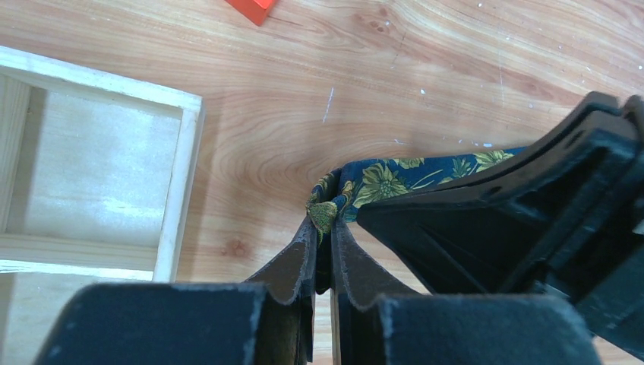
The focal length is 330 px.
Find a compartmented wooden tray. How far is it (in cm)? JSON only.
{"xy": [101, 129], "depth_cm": 16.5}
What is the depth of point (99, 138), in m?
0.165
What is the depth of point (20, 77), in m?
0.133
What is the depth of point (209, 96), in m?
0.184
